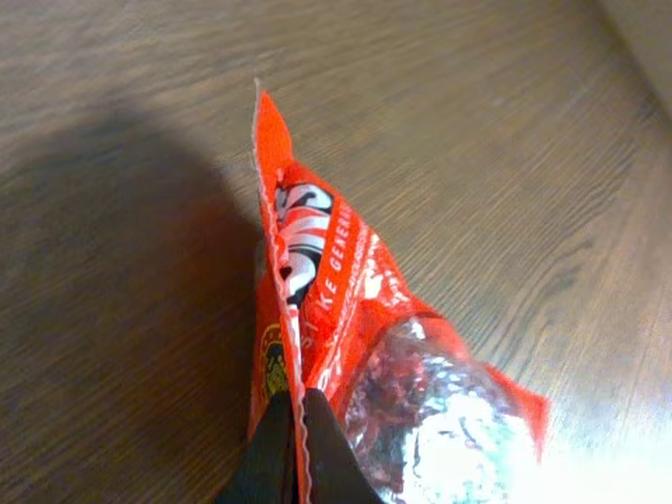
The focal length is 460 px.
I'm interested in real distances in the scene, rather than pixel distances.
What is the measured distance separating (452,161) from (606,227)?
16.3cm

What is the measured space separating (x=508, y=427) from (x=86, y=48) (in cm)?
17.6

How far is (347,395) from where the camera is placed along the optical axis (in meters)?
0.11

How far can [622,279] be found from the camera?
0.33 meters

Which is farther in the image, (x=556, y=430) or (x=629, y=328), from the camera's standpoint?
(x=629, y=328)

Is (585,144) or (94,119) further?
(585,144)

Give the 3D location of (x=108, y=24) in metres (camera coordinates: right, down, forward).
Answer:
(-0.078, -0.078, 0.149)

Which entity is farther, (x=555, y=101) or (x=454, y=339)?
(x=555, y=101)

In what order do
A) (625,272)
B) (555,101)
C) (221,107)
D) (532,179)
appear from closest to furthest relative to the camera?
(221,107) < (532,179) < (625,272) < (555,101)

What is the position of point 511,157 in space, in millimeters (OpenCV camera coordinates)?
(108, -58, 289)

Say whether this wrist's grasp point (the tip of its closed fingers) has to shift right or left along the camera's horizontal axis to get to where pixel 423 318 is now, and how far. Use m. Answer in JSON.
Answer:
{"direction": "right", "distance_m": 0.033}

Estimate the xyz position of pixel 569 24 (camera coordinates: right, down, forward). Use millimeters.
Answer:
(223, -218, 450)

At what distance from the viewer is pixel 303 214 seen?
0.12 m

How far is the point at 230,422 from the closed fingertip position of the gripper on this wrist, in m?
0.05

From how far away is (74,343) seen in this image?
4.43 inches

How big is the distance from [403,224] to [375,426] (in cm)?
11.0

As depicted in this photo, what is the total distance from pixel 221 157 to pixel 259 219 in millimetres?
26

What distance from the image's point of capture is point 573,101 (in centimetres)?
38.7

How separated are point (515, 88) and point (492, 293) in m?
0.17

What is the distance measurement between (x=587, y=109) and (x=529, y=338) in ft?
0.84

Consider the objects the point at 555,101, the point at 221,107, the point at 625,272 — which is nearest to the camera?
the point at 221,107

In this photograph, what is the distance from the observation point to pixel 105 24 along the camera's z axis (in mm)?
149

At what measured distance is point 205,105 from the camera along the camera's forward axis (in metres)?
0.16

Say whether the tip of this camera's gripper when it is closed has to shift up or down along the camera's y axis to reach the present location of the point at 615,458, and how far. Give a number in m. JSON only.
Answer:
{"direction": "down", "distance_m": 0.074}

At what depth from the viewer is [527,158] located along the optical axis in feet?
0.99

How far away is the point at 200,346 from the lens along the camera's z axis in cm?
13.3

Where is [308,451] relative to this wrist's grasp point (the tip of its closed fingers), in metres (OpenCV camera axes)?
(0.004, -0.004, -0.027)
